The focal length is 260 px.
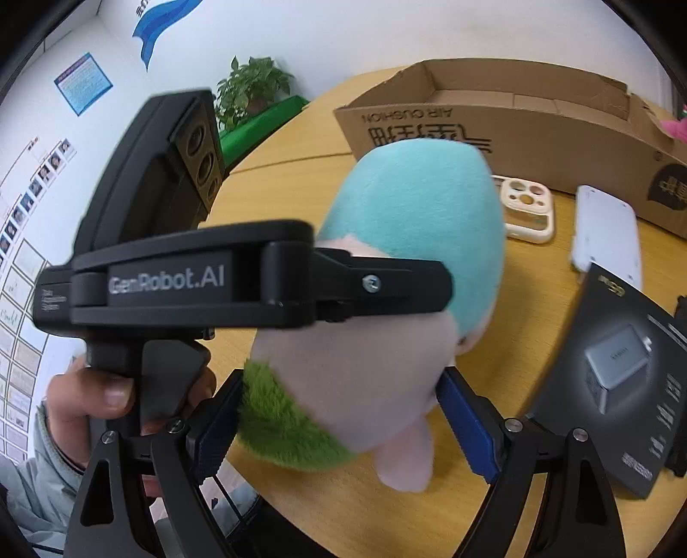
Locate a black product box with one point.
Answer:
(614,369)

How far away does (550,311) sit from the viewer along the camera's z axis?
0.466ft

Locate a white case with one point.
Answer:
(610, 232)

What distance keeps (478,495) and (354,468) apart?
0.08 meters

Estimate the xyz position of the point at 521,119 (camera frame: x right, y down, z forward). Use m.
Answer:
(0.141, -0.142, 0.139)

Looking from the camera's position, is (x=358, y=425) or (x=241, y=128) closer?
(x=358, y=425)

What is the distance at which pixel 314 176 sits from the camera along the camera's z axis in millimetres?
364

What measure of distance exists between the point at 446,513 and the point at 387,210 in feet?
0.54

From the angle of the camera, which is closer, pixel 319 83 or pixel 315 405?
pixel 315 405

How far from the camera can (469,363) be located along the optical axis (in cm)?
15.2

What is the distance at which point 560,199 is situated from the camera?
177 mm

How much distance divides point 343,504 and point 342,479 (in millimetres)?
19

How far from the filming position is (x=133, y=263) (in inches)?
1.90

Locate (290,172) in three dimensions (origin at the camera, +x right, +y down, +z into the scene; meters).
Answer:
(-0.090, -0.212, 0.410)

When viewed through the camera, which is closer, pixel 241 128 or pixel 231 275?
pixel 231 275

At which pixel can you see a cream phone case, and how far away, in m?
[526,206], 0.178 m

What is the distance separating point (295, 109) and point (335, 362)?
4.583 ft

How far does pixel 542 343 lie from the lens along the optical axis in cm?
13.5

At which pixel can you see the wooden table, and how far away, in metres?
(344,507), 0.131 metres

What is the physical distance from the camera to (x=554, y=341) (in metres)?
0.13

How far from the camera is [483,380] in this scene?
142mm
